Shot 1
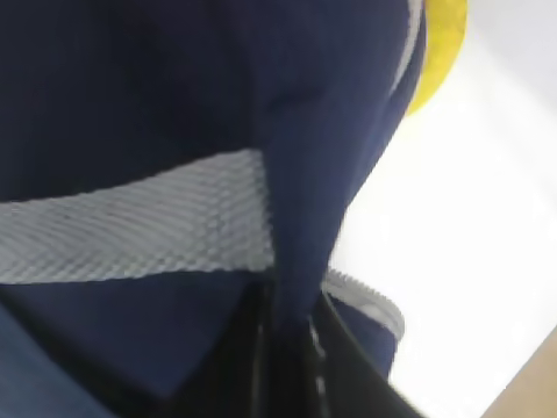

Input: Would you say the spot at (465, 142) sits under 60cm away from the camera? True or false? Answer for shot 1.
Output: True.
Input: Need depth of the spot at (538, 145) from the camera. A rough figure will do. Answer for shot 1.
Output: Roughly 40cm.
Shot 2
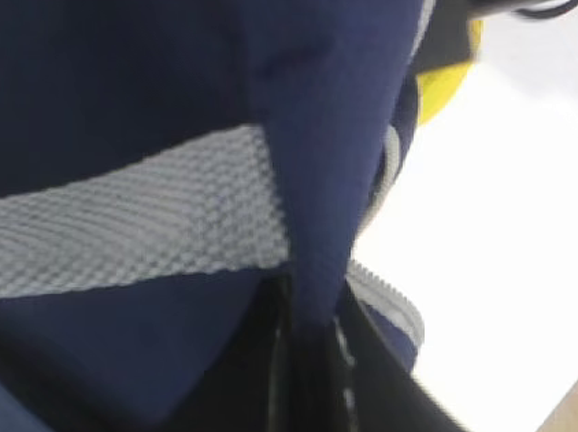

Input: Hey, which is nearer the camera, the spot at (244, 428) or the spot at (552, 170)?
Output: The spot at (244, 428).
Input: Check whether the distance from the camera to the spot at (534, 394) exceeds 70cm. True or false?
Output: False.
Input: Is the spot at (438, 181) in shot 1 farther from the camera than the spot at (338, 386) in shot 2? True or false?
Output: True.
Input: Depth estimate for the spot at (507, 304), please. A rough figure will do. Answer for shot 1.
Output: Roughly 38cm.
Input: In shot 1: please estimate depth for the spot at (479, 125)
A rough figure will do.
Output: Roughly 38cm.
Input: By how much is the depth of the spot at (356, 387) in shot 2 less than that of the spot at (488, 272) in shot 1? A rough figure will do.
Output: 29cm.
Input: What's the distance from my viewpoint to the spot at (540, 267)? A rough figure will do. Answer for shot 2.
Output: Roughly 40cm.
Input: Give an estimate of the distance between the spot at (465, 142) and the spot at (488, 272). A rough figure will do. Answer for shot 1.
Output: Roughly 9cm.
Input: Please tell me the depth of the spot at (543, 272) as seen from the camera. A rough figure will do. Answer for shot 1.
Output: Roughly 40cm.
